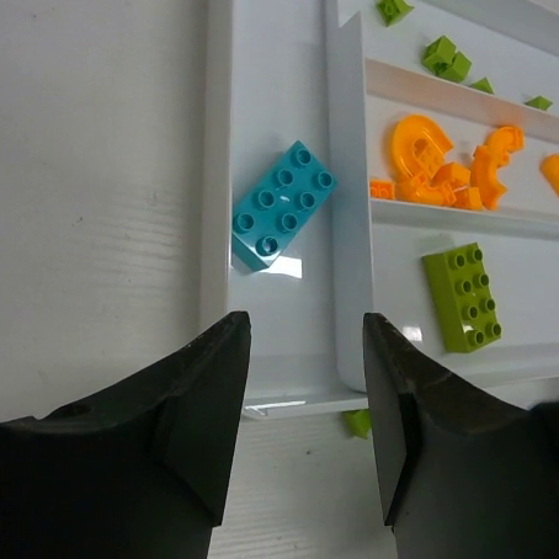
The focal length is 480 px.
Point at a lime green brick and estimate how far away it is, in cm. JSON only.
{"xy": [458, 281], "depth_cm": 29.0}
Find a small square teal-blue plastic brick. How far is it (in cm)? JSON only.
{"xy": [286, 196], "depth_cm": 23.9}
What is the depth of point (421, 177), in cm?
29.5
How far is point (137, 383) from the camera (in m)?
0.09
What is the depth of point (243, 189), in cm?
25.1
